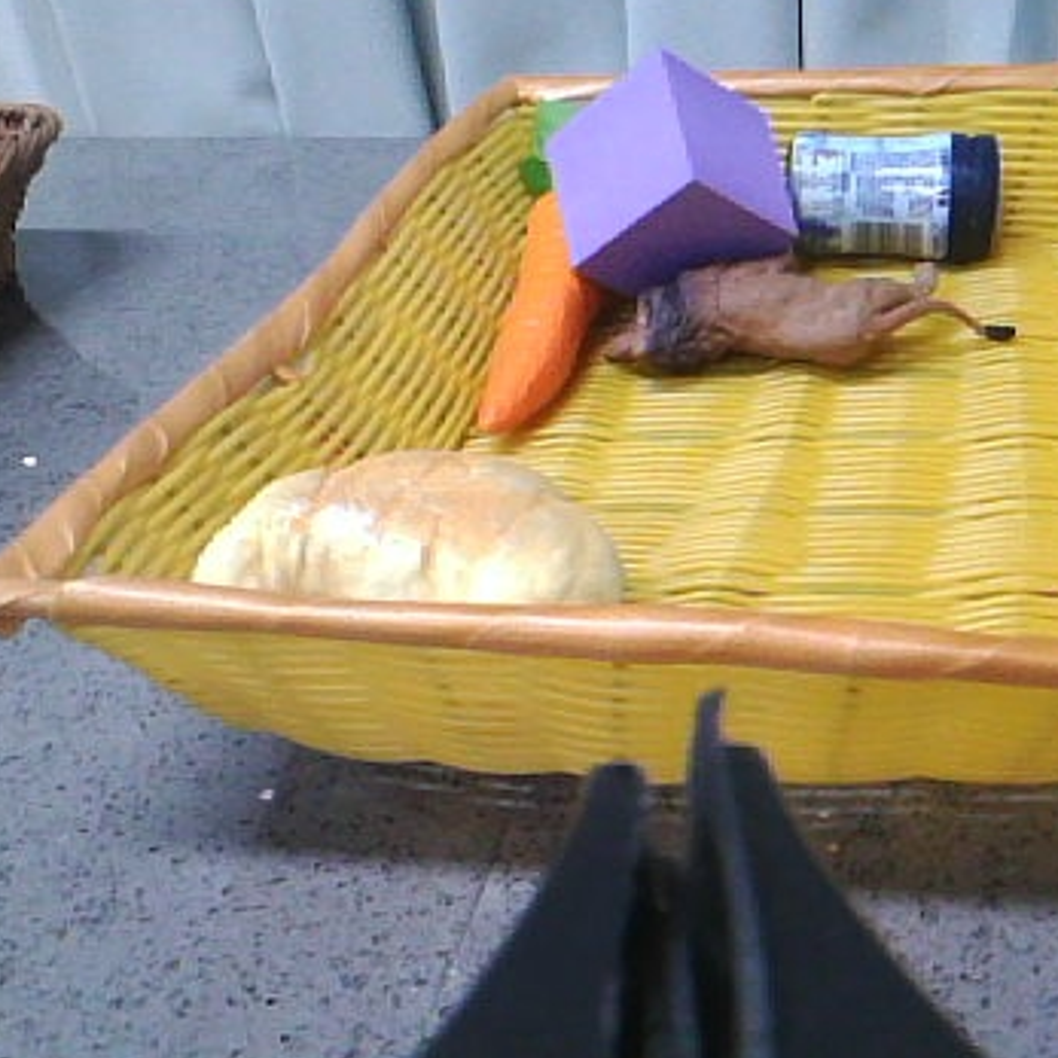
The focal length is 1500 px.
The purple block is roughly 3.1 in across.
